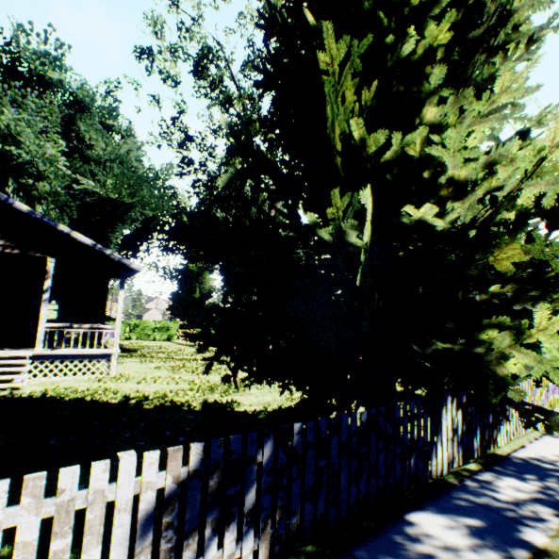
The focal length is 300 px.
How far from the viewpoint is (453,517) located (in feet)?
12.4

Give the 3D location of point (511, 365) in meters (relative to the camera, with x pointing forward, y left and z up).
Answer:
(3.24, -2.45, -0.92)

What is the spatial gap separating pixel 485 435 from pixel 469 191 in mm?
5152

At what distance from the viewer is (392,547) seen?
317 centimetres

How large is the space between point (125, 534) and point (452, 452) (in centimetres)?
530

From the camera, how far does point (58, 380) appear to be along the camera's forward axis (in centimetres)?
1076

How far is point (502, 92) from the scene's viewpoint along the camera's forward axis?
13.4 ft

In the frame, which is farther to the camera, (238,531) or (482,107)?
(482,107)

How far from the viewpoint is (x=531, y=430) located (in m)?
7.85

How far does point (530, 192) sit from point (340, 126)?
2023 mm

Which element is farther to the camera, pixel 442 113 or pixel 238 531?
pixel 442 113

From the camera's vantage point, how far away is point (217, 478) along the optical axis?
2698mm

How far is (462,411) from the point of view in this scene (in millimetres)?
4138

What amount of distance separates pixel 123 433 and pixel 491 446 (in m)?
7.58

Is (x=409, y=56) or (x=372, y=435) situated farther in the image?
(x=409, y=56)

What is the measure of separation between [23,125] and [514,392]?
90.1 ft

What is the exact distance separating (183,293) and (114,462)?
66.6 metres

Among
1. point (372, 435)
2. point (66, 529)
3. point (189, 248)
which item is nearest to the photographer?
point (66, 529)

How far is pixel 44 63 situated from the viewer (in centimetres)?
2725

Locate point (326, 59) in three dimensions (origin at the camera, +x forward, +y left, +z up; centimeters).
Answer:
(333, -50, 236)

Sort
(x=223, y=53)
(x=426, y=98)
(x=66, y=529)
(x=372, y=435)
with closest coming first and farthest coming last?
1. (x=66, y=529)
2. (x=372, y=435)
3. (x=426, y=98)
4. (x=223, y=53)

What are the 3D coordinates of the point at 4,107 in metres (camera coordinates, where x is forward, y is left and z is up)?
(20.97, 19.40, 12.01)

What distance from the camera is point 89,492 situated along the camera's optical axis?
2.12 meters
